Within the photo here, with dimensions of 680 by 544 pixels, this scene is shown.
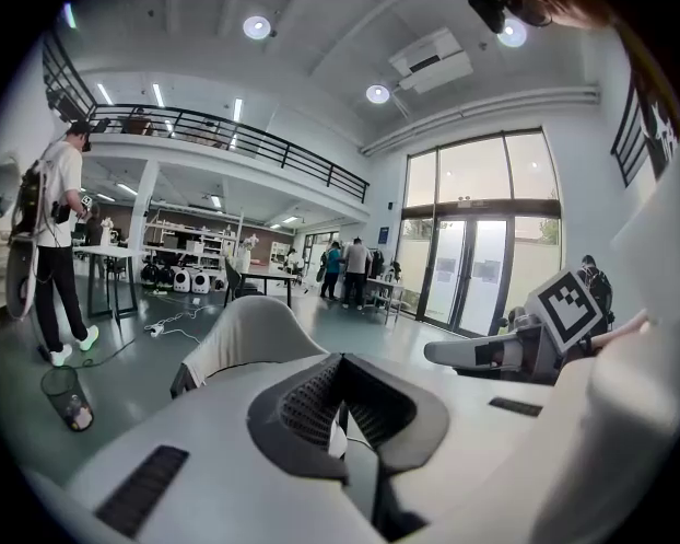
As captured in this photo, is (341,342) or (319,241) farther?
(319,241)

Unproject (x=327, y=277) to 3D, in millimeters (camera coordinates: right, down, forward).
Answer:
(-339, 146, 4407)

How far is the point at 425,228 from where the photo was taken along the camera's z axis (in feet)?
11.711

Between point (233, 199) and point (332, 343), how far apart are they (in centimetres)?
509.0

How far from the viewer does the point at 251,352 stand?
56.3cm

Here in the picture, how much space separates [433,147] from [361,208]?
2.612m

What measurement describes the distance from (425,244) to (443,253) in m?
0.469

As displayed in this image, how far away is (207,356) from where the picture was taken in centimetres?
40.6

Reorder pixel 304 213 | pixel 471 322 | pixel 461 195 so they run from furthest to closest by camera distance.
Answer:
pixel 304 213 > pixel 461 195 > pixel 471 322

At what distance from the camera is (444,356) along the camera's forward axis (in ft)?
0.474

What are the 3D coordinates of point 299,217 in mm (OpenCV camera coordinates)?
(-1374, -1841, 5301)

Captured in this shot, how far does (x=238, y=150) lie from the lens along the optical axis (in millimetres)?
2866

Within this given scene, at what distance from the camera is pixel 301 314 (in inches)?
112.89

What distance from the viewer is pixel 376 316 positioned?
3.492 metres

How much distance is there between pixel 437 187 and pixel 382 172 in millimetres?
1801

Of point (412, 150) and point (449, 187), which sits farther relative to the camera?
point (412, 150)

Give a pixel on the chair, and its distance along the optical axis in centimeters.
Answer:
(246,330), 56.5 centimeters

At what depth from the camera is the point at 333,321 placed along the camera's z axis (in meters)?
2.832
